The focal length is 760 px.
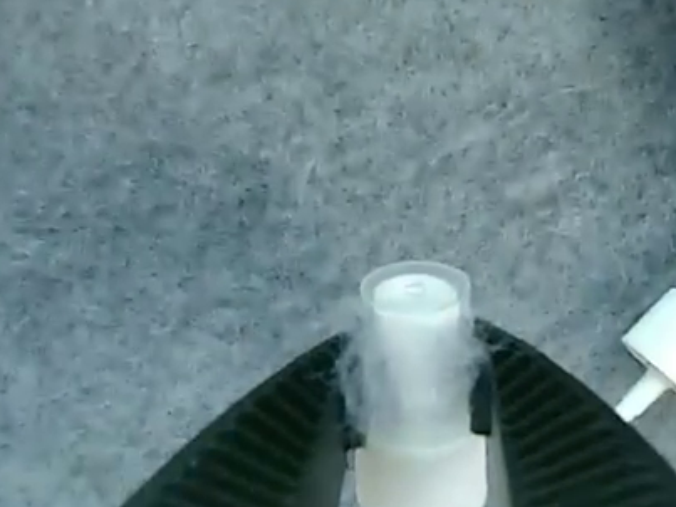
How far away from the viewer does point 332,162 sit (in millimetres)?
180

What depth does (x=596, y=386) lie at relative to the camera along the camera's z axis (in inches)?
6.73

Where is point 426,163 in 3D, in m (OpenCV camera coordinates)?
(0.021, -0.021, 0.176)

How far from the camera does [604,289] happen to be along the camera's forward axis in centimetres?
16.9

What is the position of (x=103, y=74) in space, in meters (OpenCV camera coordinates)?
(-0.056, -0.043, 0.190)

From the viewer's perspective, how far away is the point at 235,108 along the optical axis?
0.184 metres

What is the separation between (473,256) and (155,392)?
84 mm

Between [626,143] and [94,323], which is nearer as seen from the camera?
[626,143]

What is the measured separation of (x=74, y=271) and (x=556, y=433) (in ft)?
0.436

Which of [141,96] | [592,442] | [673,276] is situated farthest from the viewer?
[141,96]

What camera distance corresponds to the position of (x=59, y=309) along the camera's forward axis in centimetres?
19.4

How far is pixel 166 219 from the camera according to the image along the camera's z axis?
0.618 feet

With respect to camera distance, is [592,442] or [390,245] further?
[390,245]

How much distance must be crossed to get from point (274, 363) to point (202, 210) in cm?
4.1

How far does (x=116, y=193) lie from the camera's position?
19.0 centimetres

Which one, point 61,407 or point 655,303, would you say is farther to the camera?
point 61,407

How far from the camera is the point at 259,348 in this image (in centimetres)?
18.6

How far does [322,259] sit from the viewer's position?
18.2 cm

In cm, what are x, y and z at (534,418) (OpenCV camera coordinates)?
(2.8, 2.3, 10.6)

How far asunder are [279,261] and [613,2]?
9.8 cm

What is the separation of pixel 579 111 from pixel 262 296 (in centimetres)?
8.6

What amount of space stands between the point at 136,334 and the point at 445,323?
9.5 centimetres

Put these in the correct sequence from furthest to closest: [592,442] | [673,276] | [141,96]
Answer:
[141,96], [673,276], [592,442]
